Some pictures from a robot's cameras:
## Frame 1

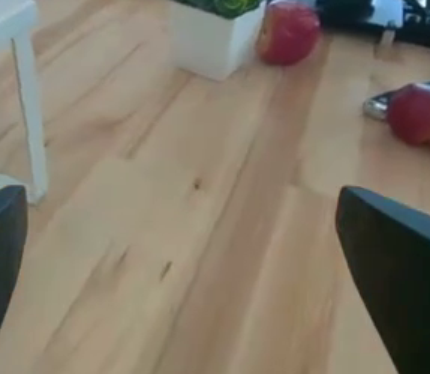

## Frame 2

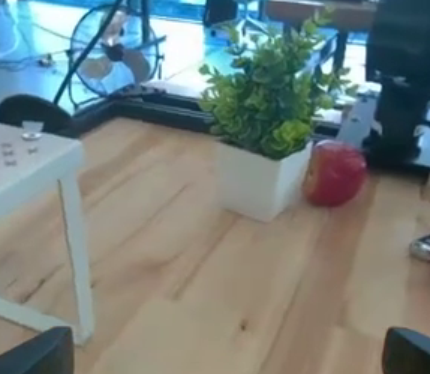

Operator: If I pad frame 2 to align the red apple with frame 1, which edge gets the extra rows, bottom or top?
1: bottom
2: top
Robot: 1
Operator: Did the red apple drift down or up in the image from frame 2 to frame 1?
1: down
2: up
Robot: 2
